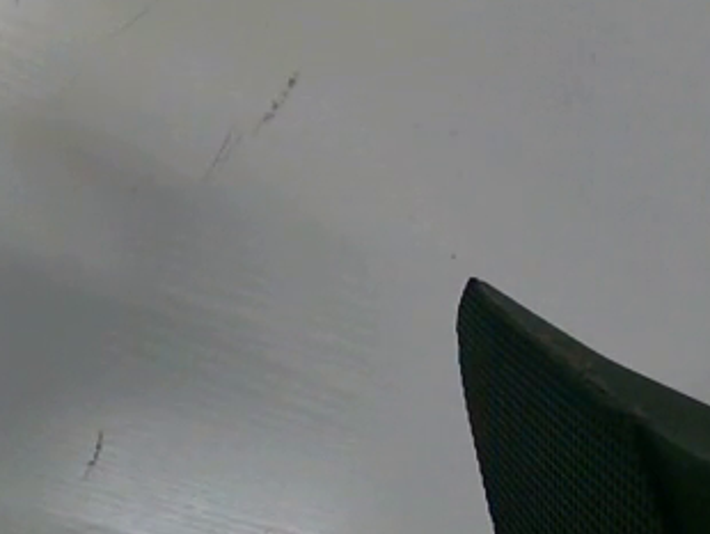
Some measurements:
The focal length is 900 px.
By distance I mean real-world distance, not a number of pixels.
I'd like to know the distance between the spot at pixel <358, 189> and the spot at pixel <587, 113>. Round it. 4 inches
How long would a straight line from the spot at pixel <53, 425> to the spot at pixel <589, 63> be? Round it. 9 inches
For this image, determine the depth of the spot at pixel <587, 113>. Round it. 14 inches
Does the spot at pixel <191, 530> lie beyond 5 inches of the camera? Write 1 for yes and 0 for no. 1
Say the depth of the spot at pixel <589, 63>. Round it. 14 inches
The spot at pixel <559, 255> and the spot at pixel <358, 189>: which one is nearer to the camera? the spot at pixel <358, 189>
